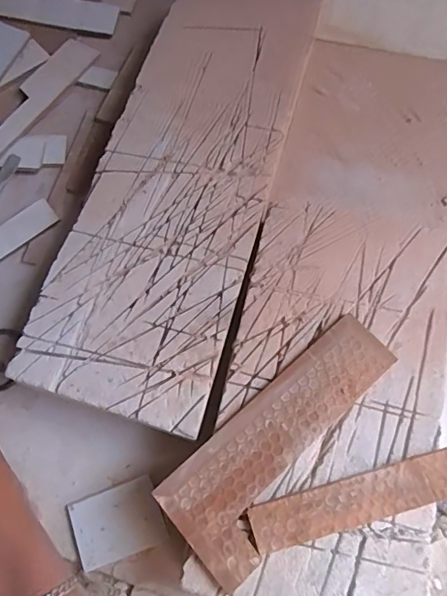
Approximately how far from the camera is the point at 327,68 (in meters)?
0.66

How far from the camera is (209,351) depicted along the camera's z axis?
1.443 feet

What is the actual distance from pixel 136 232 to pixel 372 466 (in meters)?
0.32

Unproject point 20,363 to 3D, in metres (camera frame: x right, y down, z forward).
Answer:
(-0.200, 0.065, 0.423)

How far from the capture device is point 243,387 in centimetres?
43.1

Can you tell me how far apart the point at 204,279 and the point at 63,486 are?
0.26 meters

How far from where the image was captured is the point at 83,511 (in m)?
0.45

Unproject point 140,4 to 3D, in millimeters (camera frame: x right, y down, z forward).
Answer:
(-129, -450, 672)

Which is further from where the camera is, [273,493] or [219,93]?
[219,93]

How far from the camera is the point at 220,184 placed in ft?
1.66

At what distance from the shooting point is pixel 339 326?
44.7 cm

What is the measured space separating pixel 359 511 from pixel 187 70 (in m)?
0.52

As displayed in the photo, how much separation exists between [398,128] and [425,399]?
0.38 metres

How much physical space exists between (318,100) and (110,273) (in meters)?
0.39

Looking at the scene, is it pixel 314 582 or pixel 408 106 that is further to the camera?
pixel 408 106

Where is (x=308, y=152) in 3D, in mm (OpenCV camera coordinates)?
(110, -194, 611)

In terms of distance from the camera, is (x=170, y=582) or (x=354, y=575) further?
(x=170, y=582)

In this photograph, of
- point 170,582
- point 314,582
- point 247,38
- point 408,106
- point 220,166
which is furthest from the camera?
point 408,106

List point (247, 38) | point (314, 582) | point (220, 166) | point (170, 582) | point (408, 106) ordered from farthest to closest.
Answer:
point (408, 106) → point (247, 38) → point (220, 166) → point (170, 582) → point (314, 582)

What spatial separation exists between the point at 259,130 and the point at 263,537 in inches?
16.57

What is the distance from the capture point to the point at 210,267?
0.47m

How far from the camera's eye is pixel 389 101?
2.112ft

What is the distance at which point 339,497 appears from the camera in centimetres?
39.8
